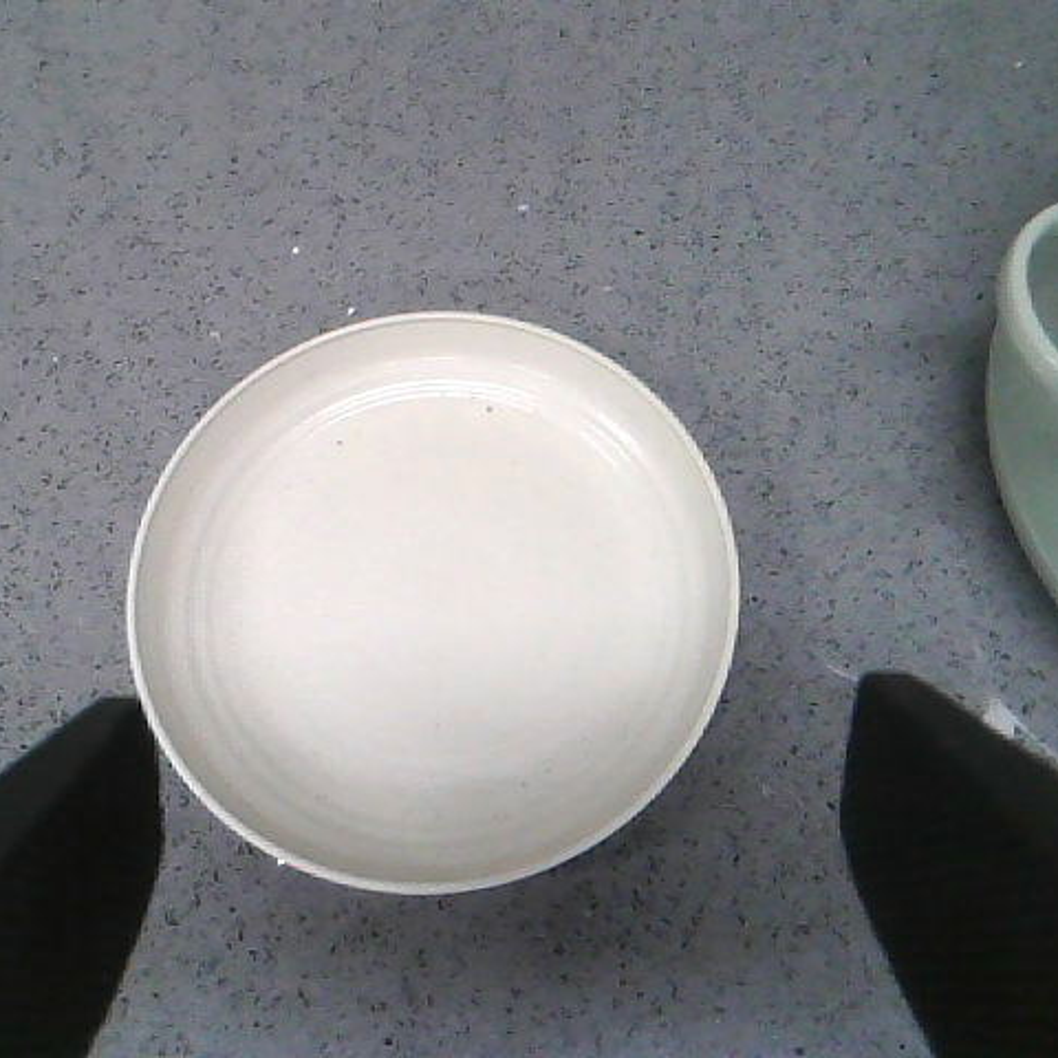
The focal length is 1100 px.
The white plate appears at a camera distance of 368 millimeters.
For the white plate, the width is 193 millimeters.
